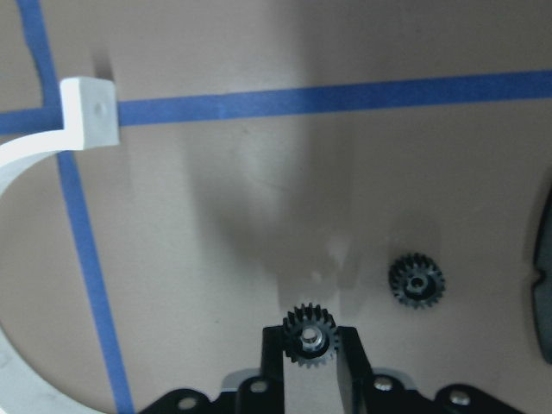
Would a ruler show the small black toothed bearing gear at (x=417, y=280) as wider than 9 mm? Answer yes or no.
Yes
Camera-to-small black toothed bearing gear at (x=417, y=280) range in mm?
175 mm.
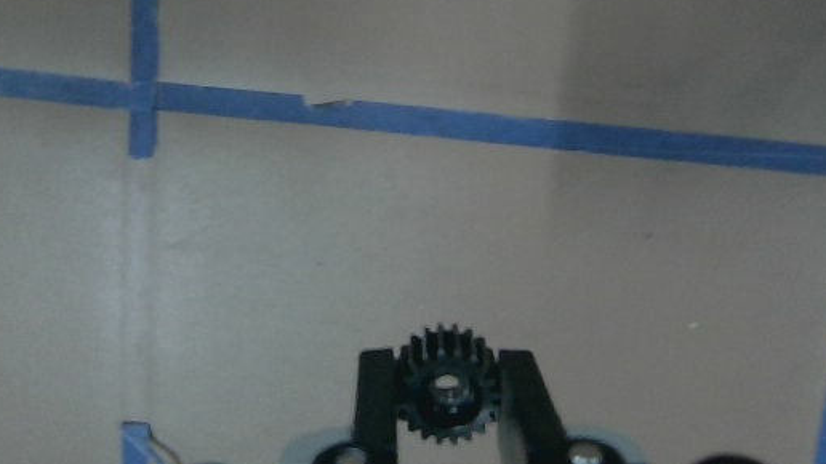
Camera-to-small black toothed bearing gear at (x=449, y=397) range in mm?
149 mm.
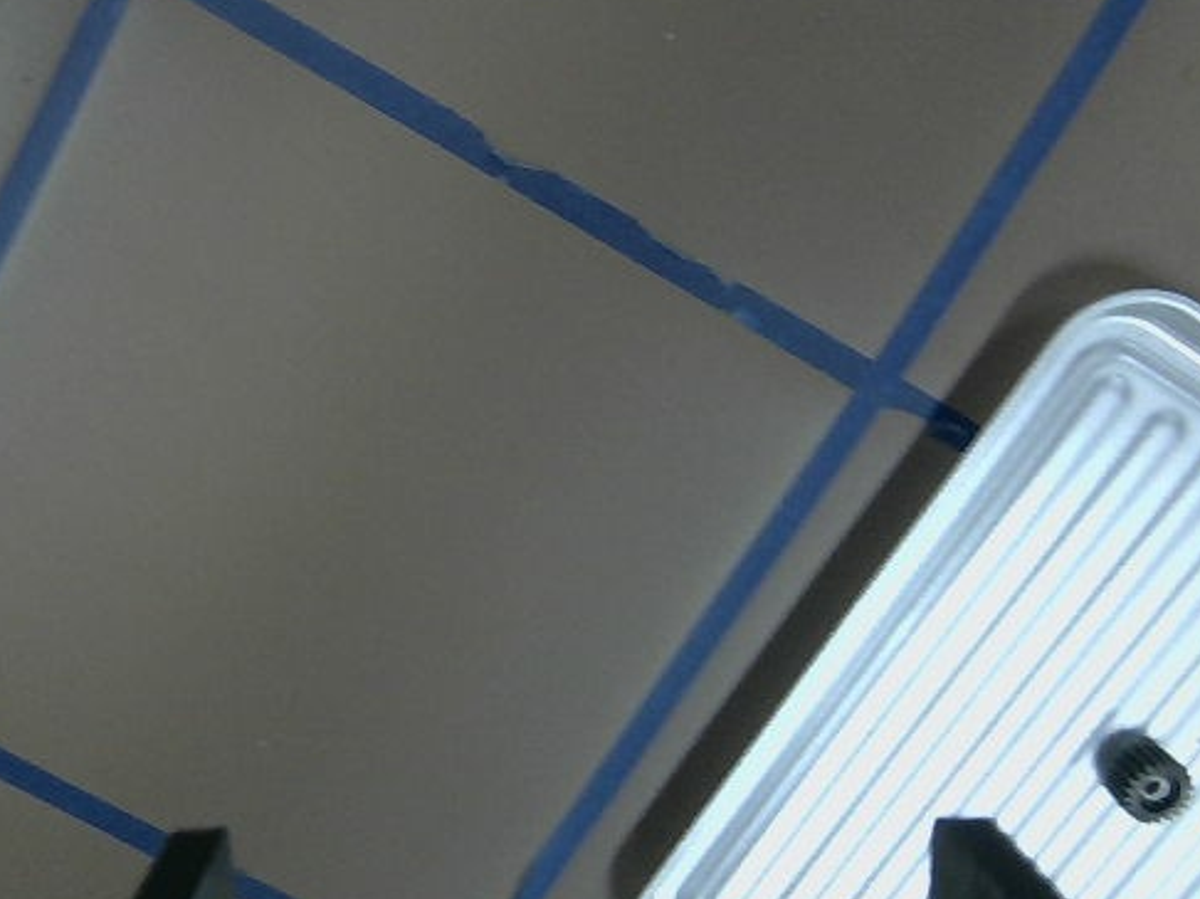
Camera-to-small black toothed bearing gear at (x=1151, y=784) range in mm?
353 mm.
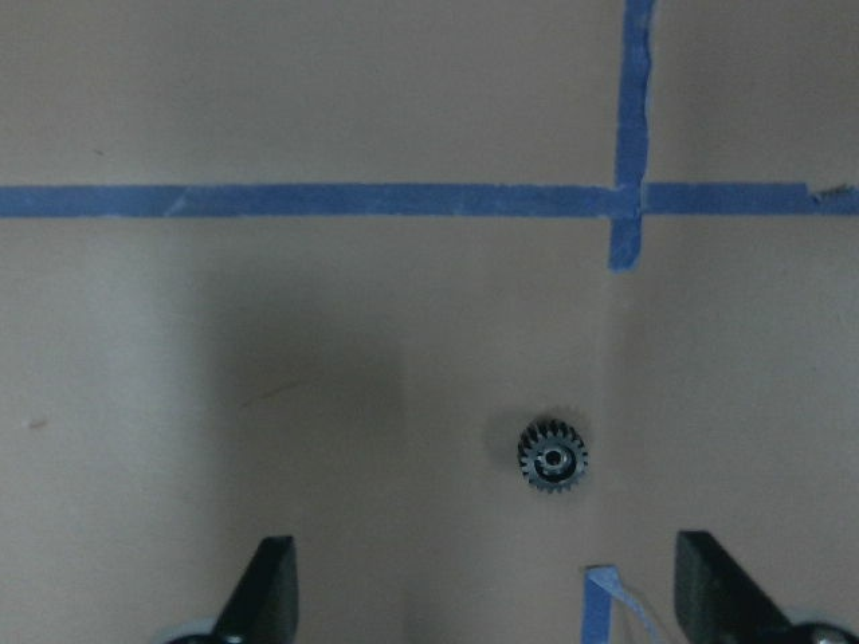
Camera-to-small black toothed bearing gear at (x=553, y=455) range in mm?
204 mm.
